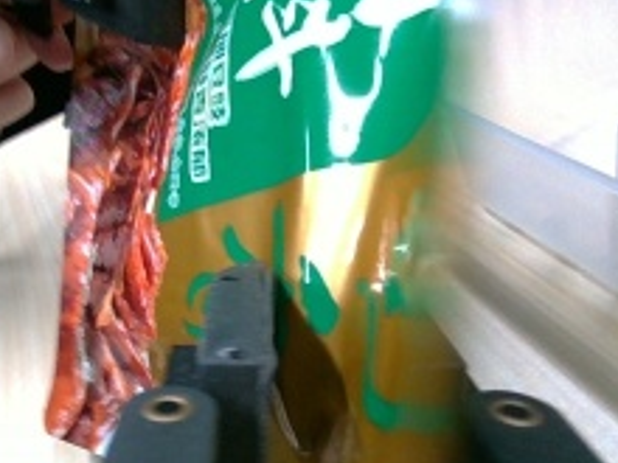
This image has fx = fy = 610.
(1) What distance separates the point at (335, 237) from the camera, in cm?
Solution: about 8.7 cm
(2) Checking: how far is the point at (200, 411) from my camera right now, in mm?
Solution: about 66 mm
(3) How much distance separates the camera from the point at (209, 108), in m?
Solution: about 0.120 m
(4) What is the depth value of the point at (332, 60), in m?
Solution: about 0.090 m
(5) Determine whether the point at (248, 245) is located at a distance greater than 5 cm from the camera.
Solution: yes
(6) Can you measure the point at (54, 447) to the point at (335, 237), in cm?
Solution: about 17.7 cm
